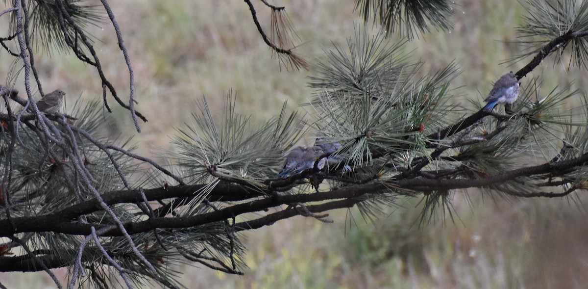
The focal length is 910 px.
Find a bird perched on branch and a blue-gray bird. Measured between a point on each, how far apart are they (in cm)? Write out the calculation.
Bird perched on branch: pixel (302, 161), depth ≈ 261.0 cm
Blue-gray bird: pixel (502, 91), depth ≈ 261.4 cm
Gap in the image plane ≈ 61.0 cm
Depth gap = 261.4 - 261.0 = 0.4 cm
Distance = √(gap in the image plane² + depth gap²) = √(61.0² + 0.4²) = 61.0 cm
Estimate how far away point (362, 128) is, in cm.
239.3
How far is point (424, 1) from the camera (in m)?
3.017
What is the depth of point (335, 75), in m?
3.061
